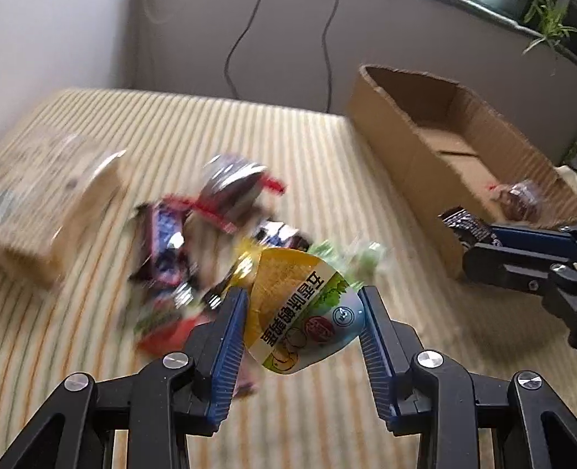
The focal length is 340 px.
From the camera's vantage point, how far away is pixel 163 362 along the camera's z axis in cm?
8.0

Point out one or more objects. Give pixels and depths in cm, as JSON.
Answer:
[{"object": "yellow-green packet", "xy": [304, 311], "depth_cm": 10.7}]

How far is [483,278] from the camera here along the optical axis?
5.50 inches

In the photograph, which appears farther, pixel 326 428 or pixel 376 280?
pixel 376 280

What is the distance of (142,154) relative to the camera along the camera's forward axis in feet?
0.857

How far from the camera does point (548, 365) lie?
18.5cm

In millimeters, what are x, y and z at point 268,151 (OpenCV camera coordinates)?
(-18, -74, 298)

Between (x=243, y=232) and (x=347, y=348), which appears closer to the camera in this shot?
(x=347, y=348)

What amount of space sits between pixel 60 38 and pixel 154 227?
0.344m

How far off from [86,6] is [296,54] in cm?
39.4

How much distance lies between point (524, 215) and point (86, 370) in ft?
1.171

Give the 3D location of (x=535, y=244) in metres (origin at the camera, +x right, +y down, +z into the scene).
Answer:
(0.126, 0.008, 0.141)

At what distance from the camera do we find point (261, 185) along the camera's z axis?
0.237m

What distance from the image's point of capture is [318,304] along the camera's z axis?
10.7cm

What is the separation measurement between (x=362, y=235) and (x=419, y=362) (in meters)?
0.175

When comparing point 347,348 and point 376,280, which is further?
point 376,280

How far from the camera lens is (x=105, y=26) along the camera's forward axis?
0.413 metres

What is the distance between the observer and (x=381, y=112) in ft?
0.983
